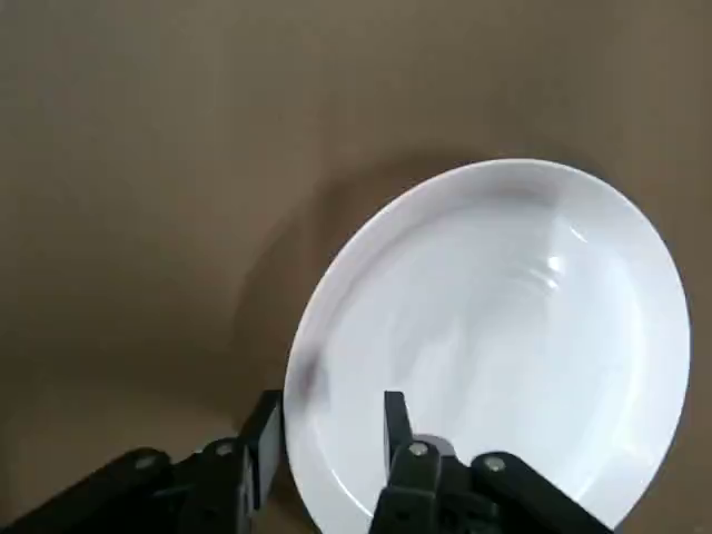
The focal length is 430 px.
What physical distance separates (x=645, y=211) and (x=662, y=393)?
0.281 feet

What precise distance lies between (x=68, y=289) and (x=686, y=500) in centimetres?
31.0

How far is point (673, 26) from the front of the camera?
19.9cm

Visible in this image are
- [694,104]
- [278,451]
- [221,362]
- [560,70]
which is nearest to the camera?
[278,451]

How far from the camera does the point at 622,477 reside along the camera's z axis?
0.192m

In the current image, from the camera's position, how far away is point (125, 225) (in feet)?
0.493

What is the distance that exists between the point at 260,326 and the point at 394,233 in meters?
0.063

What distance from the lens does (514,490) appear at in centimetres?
9.1

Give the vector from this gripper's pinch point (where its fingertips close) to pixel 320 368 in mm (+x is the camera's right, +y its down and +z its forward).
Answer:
(-6, -14, 10)

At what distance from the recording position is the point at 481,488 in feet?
0.324

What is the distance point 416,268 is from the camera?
0.169 metres

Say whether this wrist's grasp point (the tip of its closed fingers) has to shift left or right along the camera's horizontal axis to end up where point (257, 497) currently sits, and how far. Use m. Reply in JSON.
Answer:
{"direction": "left", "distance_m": 0.019}

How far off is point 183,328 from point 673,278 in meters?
0.204

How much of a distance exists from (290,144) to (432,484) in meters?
0.124

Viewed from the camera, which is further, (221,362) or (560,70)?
(560,70)

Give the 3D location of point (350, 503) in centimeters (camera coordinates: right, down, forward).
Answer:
(-0.3, 9.4, 17.5)

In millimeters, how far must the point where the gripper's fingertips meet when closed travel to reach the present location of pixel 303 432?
17

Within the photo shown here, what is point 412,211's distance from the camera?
160 mm

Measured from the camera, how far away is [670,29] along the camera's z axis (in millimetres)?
199

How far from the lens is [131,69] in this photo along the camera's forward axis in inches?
5.69

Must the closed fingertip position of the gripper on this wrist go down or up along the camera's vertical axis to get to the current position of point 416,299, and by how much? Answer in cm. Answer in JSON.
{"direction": "up", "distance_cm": 4.0}

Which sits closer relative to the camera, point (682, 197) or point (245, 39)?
point (245, 39)

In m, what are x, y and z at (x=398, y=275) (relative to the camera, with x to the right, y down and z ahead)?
(0.016, 0.001, 0.168)

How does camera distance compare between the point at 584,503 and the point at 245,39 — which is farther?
the point at 584,503

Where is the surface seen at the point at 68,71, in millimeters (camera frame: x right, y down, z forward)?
(-95, -66, 140)

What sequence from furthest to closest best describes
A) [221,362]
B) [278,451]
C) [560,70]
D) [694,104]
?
[694,104] → [560,70] → [221,362] → [278,451]

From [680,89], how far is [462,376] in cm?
17.4
